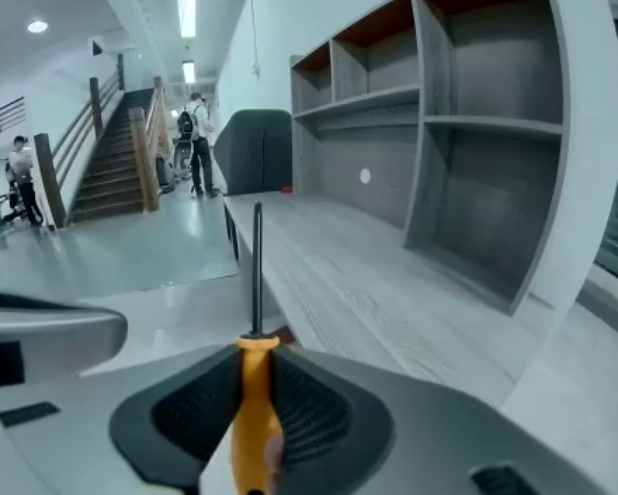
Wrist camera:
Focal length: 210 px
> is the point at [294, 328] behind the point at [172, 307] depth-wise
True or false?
False.
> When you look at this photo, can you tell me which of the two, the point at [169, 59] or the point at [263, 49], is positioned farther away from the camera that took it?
The point at [169, 59].
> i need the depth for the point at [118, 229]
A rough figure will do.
1.6 metres.
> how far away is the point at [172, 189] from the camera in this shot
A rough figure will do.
3.2 metres.
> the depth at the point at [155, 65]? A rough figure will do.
2.3 metres.
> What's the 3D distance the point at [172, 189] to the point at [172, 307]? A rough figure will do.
3.1 metres.
